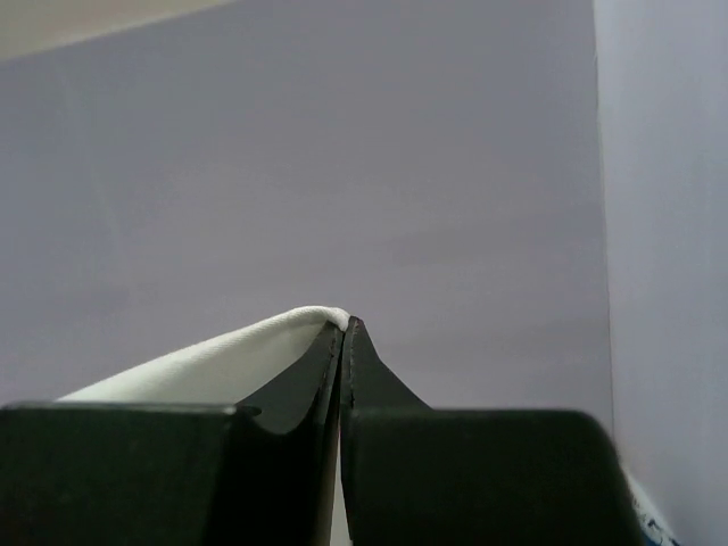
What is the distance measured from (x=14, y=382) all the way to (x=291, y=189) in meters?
0.707

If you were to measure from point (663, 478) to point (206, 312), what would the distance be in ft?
2.511

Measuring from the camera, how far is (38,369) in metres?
0.874

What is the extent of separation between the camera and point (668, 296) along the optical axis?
0.540m

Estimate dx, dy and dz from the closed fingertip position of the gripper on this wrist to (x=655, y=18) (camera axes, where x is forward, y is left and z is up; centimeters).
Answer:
(33.4, -32.6, 30.3)

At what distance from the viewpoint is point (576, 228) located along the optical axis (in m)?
0.700

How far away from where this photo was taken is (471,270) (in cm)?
73.6

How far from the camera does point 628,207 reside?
1.993 ft

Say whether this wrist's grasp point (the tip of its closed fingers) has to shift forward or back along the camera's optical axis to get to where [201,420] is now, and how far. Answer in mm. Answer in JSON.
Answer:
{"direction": "back", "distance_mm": 116}

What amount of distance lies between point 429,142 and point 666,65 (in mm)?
308

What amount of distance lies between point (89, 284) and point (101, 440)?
3.006 feet

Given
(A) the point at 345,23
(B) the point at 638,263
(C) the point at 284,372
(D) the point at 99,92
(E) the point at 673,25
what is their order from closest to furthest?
(C) the point at 284,372
(E) the point at 673,25
(B) the point at 638,263
(A) the point at 345,23
(D) the point at 99,92

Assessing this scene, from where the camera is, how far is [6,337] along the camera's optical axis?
86.0 cm

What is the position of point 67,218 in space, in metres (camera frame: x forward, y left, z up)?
(0.777, 0.523, 0.107)

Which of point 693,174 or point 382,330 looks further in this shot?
point 382,330

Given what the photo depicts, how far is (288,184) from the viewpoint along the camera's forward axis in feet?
2.371

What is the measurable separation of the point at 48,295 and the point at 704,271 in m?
1.016

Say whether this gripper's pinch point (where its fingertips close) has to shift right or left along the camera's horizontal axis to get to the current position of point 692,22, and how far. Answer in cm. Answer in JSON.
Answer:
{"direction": "right", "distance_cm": 32.5}

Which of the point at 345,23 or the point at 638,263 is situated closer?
the point at 638,263

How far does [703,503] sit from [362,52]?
745mm

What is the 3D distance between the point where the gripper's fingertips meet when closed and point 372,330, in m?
0.638

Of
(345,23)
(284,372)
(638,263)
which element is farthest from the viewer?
(345,23)

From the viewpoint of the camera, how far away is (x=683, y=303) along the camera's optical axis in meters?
0.509

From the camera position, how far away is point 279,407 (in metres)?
0.076

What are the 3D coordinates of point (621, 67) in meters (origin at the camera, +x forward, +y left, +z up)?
(0.567, -0.331, 0.273)

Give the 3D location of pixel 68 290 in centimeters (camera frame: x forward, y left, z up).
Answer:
(81.7, 54.8, -2.0)

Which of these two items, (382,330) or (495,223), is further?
(382,330)
